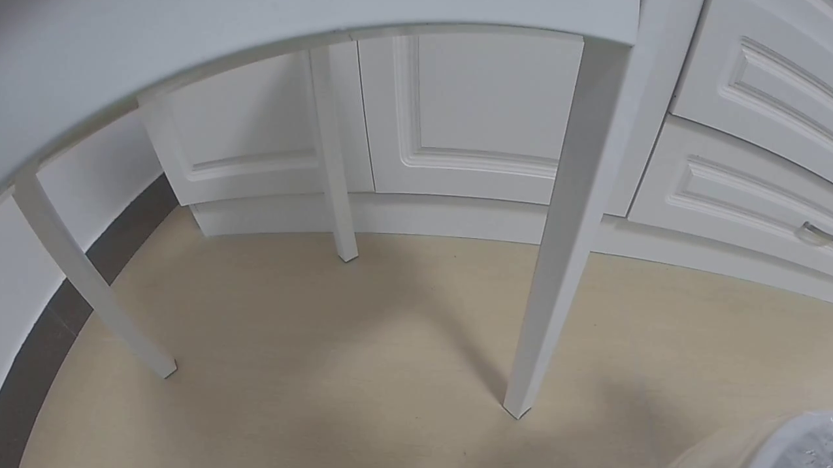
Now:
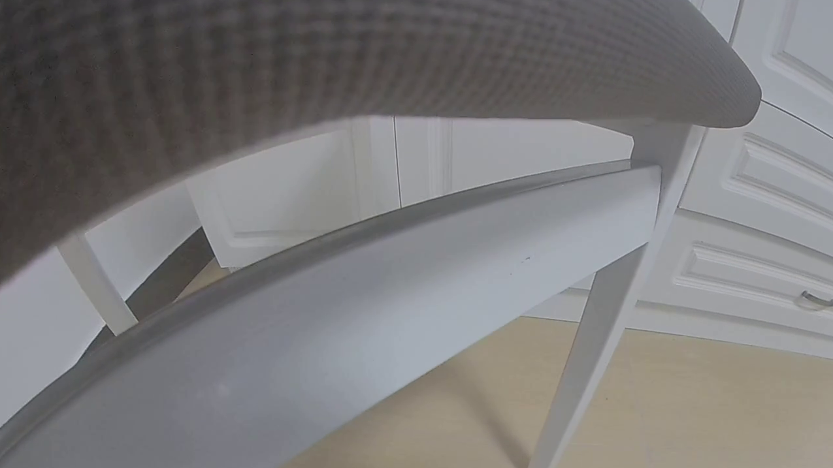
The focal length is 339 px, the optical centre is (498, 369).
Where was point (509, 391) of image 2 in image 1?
[487, 316]
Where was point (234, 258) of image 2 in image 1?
[194, 193]
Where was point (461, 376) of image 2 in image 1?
[434, 301]
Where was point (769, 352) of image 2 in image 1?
[768, 288]
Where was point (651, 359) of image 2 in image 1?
[643, 287]
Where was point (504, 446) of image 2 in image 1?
[481, 373]
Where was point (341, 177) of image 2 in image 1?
[299, 91]
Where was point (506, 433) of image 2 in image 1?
[482, 359]
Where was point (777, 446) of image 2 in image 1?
[778, 383]
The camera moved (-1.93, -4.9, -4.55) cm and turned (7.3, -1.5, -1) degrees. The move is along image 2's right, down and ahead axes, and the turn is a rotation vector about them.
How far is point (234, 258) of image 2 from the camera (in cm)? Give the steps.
In image 1: (194, 193)
Lens distortion: too large to triangulate
Depth by eye ≈ 52.5 cm
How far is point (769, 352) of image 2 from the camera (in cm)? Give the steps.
In image 1: (768, 288)
Lens distortion: too large to triangulate
Depth by eye ≈ 64.7 cm
